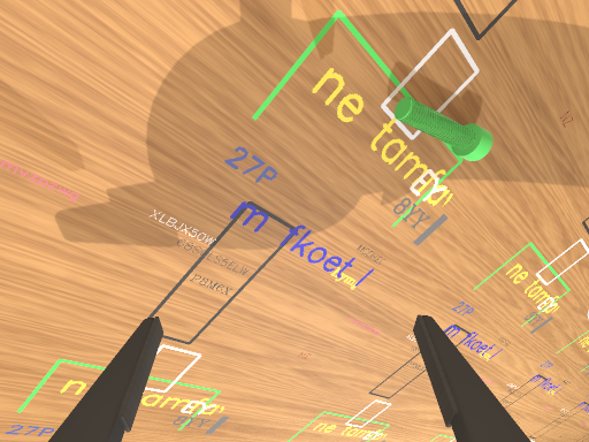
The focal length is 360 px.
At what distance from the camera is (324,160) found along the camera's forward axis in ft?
0.530

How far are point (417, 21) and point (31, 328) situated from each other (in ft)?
0.701

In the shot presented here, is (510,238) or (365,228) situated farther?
(510,238)

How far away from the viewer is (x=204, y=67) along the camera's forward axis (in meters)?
0.126

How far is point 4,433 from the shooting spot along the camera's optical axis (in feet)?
0.673

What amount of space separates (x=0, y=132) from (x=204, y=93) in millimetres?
68

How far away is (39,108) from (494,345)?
36.4 cm

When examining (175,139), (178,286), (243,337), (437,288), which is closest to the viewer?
(175,139)

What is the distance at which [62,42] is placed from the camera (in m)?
0.111

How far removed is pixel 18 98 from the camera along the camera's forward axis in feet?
0.380

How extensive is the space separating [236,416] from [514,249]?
230 mm

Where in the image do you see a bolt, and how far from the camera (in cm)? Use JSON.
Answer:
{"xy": [445, 129], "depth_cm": 15.6}

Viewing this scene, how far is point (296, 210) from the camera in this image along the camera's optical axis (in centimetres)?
17.3

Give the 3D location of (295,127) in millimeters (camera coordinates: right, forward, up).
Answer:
(0, 148, 39)

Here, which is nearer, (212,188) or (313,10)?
(313,10)

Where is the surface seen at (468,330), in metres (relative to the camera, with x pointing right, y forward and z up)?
(0.142, 0.293, -0.089)

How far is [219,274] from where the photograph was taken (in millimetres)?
183

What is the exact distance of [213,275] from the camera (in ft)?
0.597
